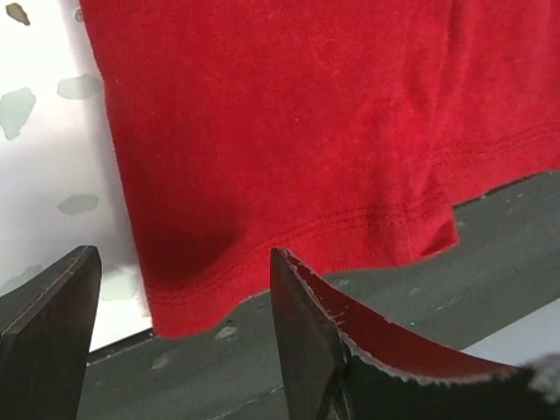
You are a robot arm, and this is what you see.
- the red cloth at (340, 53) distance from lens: 6.0 in
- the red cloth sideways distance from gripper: right: 1.9 in
